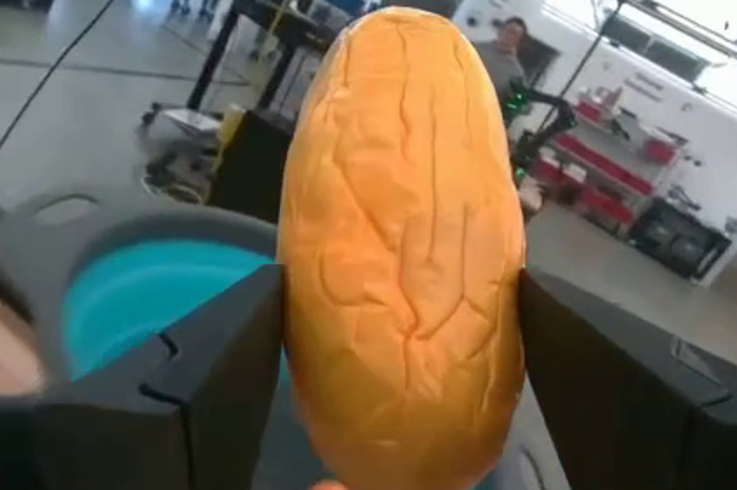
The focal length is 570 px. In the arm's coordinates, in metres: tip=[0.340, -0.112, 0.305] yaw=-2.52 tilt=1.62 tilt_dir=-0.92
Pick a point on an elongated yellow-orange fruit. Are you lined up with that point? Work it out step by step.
Elongated yellow-orange fruit: pixel (400, 228)
Spot straight below the gripper: (414, 287)
Offset right in the picture ≈ -0.010 m
Offset up in the picture ≈ -0.009 m (measured parallel to the ground, though from here the point appears above the landing spot)
Picture right, in the arm's axes = (cos(yaw), sin(yaw)) = (cos(-2.52), sin(-2.52)) = (-0.813, -0.582)
Picture up, in the arm's axes = (-sin(yaw), cos(yaw)) = (0.582, -0.813)
Move = offset right × picture right + offset up × picture up = -0.010 × (-0.813, -0.582) + (-0.009) × (0.582, -0.813) = (0.003, 0.013) m
Goal = tip + move = (0.340, -0.112) + (0.003, 0.013) = (0.343, -0.099) m
Distance to move = √(0.003² + 0.013²) = 0.013 m
Lined up (within 0.02 m)? 0.013 < 0.02, so yes
